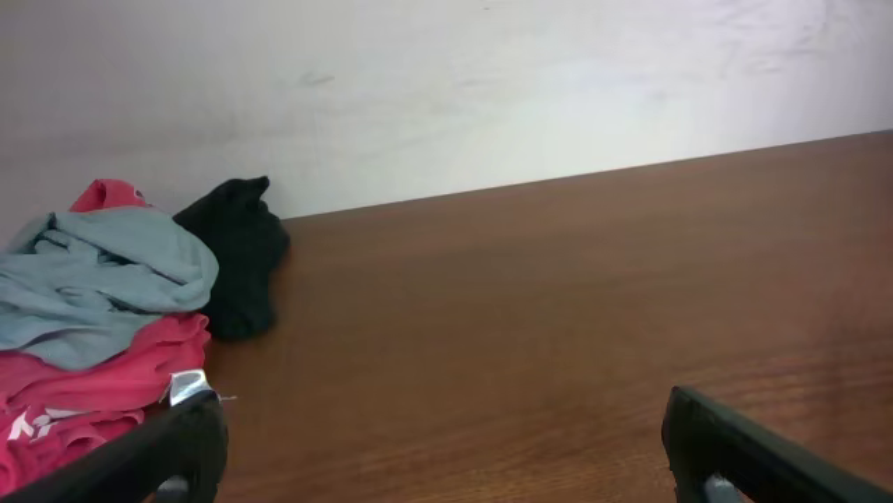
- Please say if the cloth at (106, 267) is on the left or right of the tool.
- left
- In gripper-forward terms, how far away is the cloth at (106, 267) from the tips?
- 23.1 cm
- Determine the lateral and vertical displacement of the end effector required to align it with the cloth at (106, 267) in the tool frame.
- left: 26.1 cm and down: 8.9 cm
